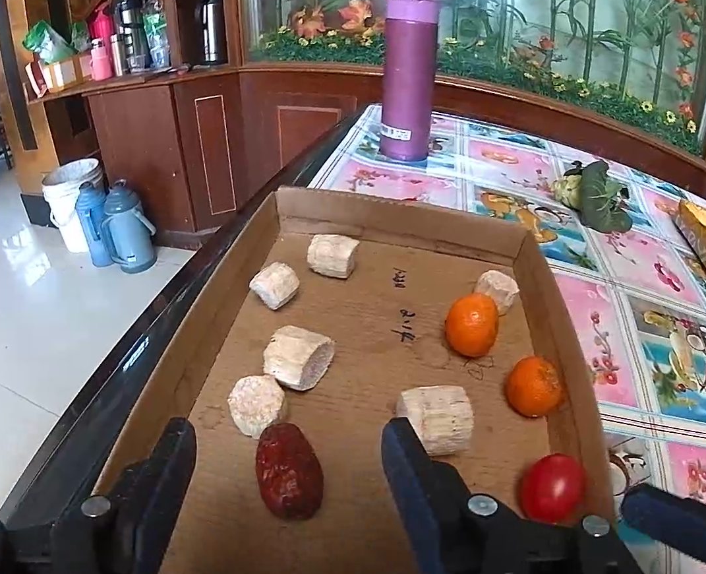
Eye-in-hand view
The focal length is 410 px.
Looking through the camera, the spot at (527,363) is about 19.9cm away.
Taking the spot at (581,240) as the reference, the spot at (515,142) is farther away by 18.1cm.
Looking through the camera, the cardboard tray near (400,212) is about 30.5cm away.
The nearer to the camera, of the spot at (550,311) and the spot at (273,118), is the spot at (550,311).
In the comparison between the spot at (419,492) and the spot at (246,138), the closer to the camera is the spot at (419,492).
The real-world distance between the cardboard tray near (400,212) and the spot at (550,311) is approximately 13.3cm.
